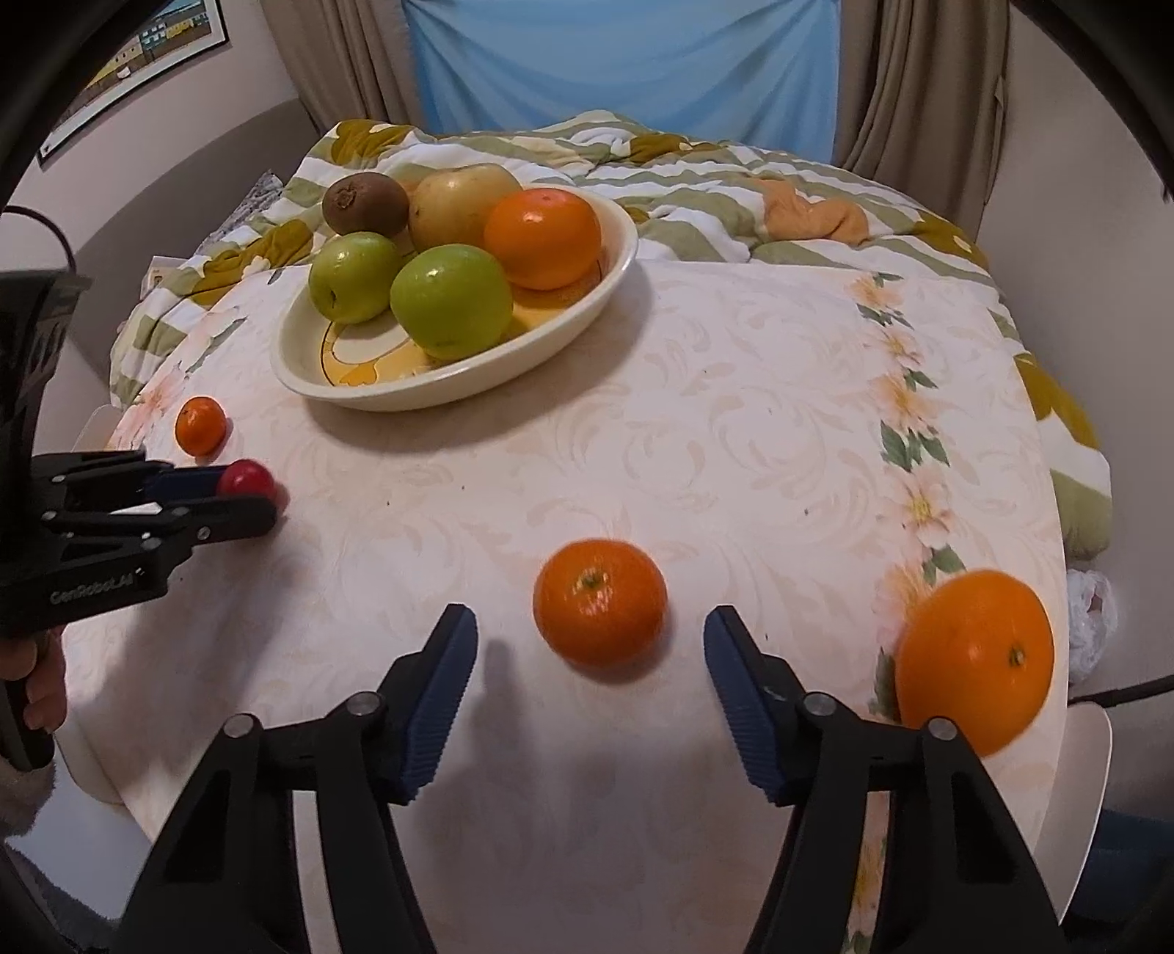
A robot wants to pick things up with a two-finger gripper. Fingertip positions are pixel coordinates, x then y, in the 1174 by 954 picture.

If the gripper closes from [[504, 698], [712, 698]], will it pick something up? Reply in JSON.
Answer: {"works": false, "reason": "slips"}

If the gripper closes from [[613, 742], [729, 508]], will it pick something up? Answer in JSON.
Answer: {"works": false, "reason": "slips"}

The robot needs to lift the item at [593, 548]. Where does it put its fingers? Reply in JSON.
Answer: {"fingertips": [[506, 634], [698, 589]]}

